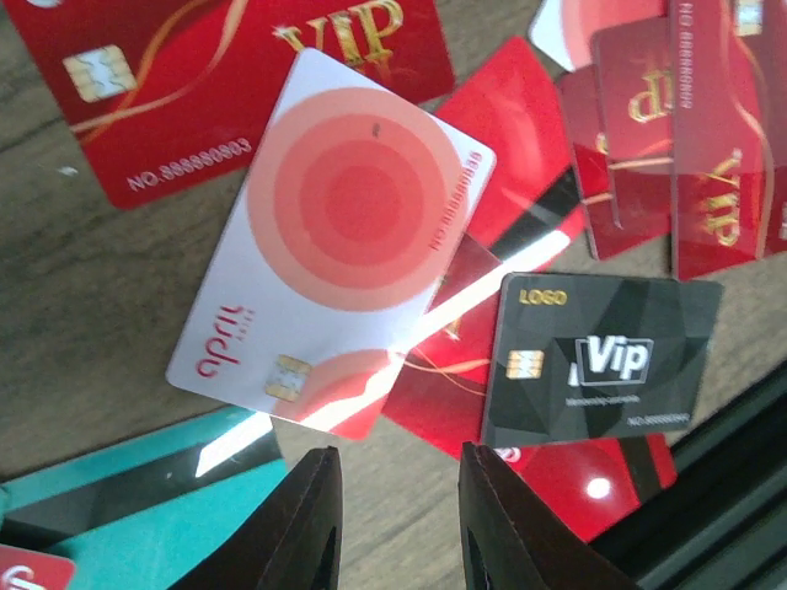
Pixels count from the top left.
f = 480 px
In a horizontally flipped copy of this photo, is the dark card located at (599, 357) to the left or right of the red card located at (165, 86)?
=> Left.
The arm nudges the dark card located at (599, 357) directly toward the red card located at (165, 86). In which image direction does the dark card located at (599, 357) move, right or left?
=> Left.
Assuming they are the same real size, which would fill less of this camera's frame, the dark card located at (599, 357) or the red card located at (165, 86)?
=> The dark card.
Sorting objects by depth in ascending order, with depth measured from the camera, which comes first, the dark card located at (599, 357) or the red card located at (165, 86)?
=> The red card.
